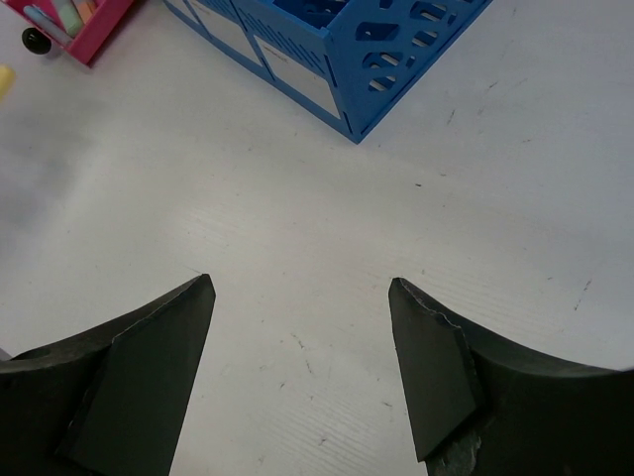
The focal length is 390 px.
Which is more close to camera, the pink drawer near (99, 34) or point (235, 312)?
point (235, 312)
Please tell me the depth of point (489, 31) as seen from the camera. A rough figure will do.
about 35 centimeters
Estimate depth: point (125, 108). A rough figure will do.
about 44 centimeters
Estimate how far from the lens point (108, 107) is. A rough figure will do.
about 45 centimeters
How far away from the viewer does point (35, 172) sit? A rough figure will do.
about 45 centimeters
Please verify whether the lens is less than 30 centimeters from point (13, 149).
no
